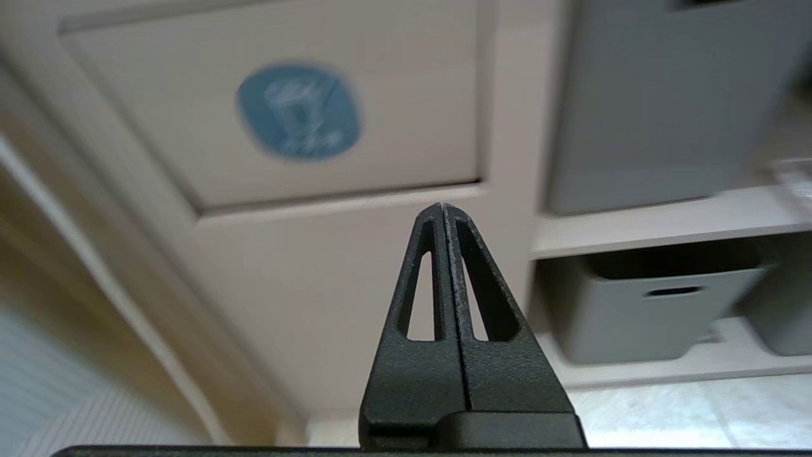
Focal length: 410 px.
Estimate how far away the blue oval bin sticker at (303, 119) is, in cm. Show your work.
Actual span ≈ 9.2 cm
Edges: (279, 64), (321, 159)
Span in the image = sqrt((321 - 279)^2 + (159 - 64)^2) = 104 px
Depth = focal length * actual span / span in the image = 410 * 9.2 / 104 = 36.3 cm
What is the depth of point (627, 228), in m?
0.498
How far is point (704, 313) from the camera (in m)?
0.641
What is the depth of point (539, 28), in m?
0.292
